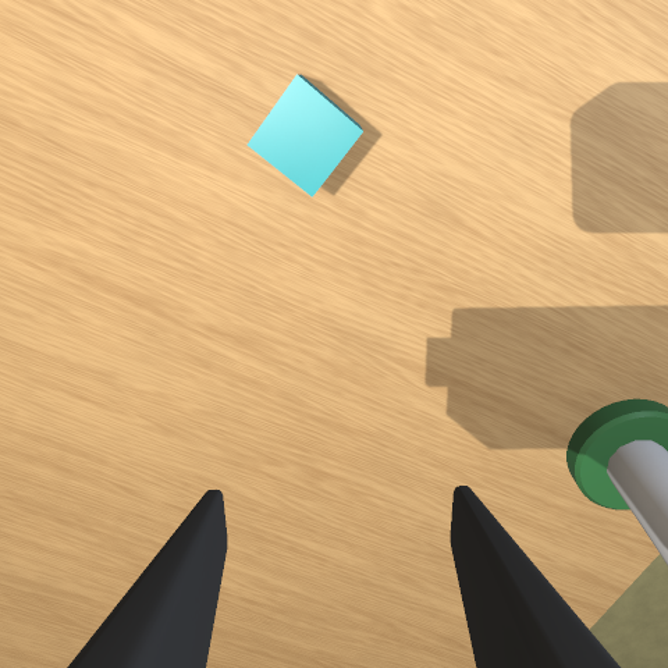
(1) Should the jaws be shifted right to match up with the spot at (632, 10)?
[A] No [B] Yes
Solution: [B]
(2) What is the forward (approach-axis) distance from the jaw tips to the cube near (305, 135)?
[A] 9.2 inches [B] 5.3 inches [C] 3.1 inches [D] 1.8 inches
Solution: [A]
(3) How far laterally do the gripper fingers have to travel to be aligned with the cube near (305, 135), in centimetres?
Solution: left by 1.6 centimetres
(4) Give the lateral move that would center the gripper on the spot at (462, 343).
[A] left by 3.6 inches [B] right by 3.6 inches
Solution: [B]
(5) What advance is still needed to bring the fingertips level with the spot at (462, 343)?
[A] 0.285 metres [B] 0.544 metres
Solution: [A]
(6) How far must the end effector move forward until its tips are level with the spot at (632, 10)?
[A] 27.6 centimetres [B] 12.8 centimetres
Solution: [A]
